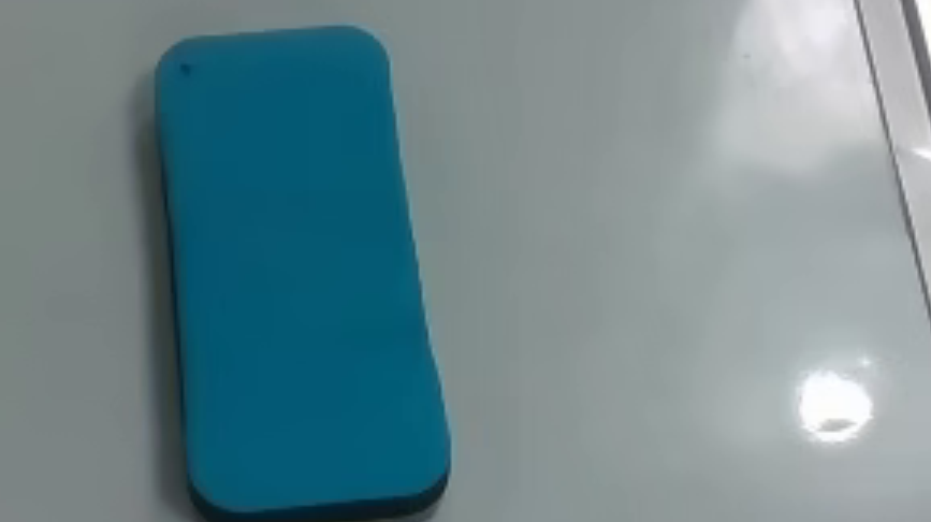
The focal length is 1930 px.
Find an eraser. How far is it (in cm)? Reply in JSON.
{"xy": [294, 278], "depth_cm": 42.9}
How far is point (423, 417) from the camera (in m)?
0.413
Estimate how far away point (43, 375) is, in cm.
43.1
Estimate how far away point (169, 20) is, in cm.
48.7
